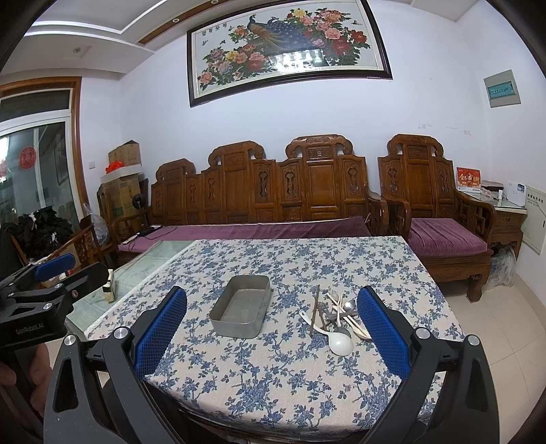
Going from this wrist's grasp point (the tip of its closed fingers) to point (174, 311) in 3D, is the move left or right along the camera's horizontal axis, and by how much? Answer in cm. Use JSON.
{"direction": "left", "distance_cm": 5.2}

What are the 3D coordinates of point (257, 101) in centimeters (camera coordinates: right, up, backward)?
(-12.0, 107.6, -152.1)

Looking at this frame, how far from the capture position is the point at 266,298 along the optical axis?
22.01 inches

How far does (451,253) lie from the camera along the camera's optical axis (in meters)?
0.818

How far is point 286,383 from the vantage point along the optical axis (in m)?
0.326

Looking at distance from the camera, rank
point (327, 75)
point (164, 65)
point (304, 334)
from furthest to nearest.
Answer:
point (164, 65), point (327, 75), point (304, 334)

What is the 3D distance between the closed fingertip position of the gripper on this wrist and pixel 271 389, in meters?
0.325

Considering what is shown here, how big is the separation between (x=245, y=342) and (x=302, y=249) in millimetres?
511

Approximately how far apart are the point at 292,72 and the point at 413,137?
1.095m

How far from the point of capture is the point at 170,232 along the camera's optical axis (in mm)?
1738

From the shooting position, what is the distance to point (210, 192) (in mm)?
1815

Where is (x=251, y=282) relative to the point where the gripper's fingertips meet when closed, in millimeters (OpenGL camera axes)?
(-65, -125, -512)

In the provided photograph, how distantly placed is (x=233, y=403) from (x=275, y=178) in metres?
1.542

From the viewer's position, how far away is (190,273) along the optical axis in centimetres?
78.9

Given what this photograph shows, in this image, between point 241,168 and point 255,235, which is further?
point 241,168

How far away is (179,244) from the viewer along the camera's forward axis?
44.03 inches

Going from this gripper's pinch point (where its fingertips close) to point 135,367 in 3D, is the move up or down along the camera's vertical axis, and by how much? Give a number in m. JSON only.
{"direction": "down", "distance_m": 0.018}

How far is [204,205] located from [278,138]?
88.6cm

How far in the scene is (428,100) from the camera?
3.624 feet

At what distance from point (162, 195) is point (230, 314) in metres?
1.863

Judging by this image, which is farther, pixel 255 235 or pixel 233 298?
pixel 255 235

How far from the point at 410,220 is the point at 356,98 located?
106.5 centimetres

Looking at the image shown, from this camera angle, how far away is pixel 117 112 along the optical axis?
72.57 inches

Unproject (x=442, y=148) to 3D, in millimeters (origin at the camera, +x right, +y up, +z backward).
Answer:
(1379, 663, -1182)

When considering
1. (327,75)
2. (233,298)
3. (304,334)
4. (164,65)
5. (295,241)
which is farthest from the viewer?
(164,65)

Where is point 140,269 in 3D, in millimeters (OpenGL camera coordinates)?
(-633, -188, -859)

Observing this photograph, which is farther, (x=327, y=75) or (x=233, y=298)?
(x=327, y=75)
